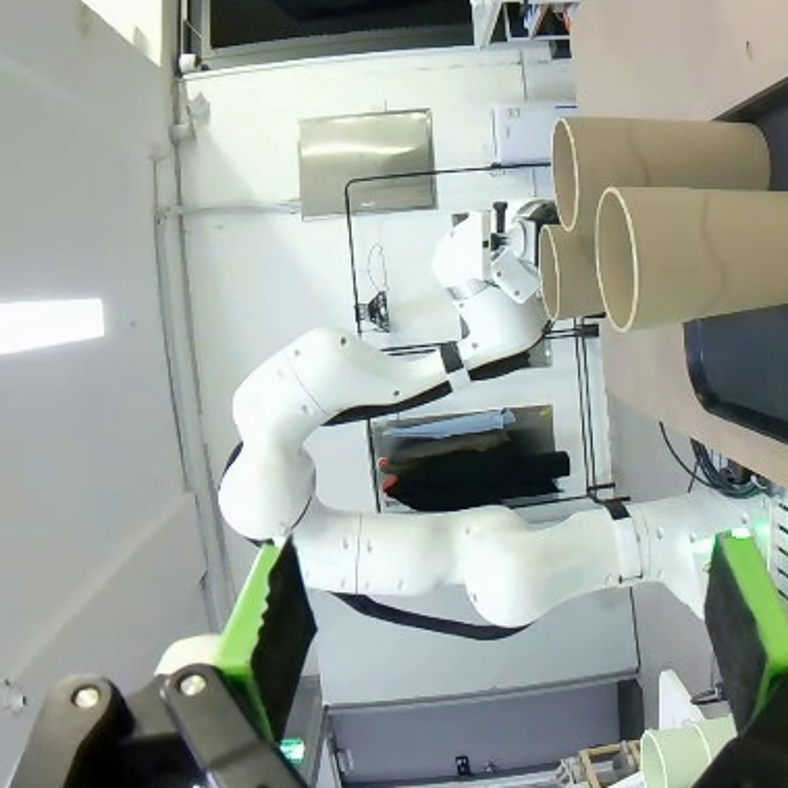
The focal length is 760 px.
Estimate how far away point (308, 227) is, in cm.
455.2
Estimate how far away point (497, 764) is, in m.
4.45
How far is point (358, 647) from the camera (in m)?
4.36
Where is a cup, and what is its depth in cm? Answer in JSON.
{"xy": [683, 252], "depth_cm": 40.4}
